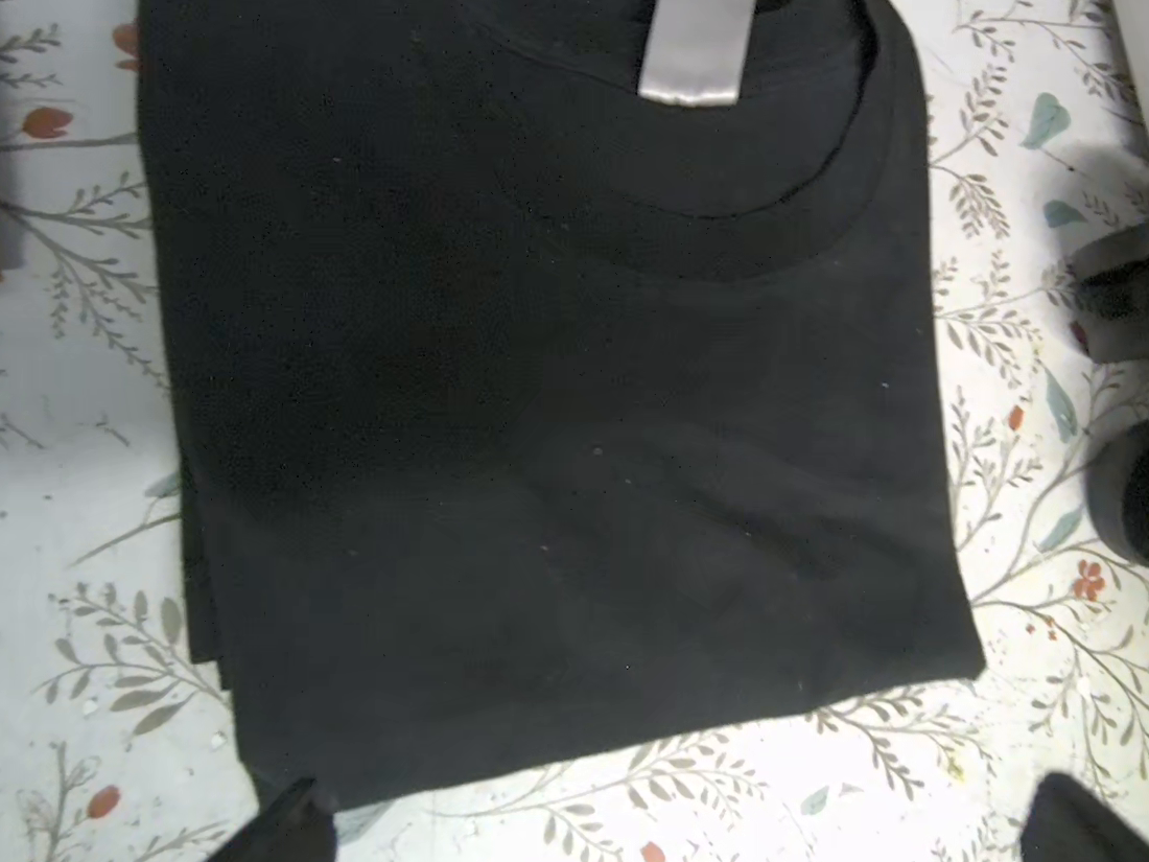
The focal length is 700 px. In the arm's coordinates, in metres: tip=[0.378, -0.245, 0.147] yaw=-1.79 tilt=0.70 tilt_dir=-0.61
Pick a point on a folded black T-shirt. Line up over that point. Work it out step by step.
Folded black T-shirt: pixel (541, 383)
Going straight down, the gripper lands at: (553, 680)
Error right in the image ≈ -0.005 m
Error up in the image ≈ 0.077 m
Image right, in the arm's axes = (cos(yaw), sin(yaw)) = (cos(-1.79), sin(-1.79)) = (-0.217, -0.976)
Image up, in the arm's axes = (-sin(yaw), cos(yaw)) = (0.976, -0.217)
Move = error right * image right + error up * image up = -0.005 * (-0.217, -0.976) + 0.077 * (0.976, -0.217) = (0.076, -0.012) m
Target = tip + move = (0.378, -0.245) + (0.076, -0.012) = (0.454, -0.257) m
Distance to move = sqrt(0.076^2 + (-0.012)^2) = 0.077 m
Lined up before moving (within 0.02 m)? 0.077 >= 0.02, so no
